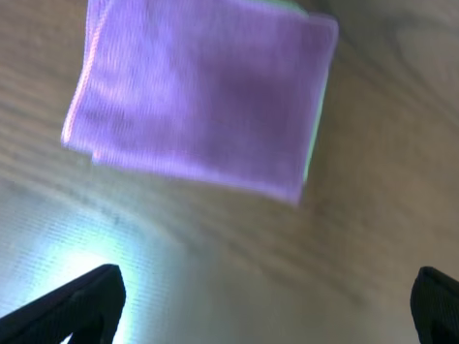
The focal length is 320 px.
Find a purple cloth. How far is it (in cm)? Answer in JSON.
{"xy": [197, 98], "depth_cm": 20.4}
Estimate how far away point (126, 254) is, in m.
0.249
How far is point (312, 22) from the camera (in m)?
0.216
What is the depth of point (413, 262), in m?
0.314
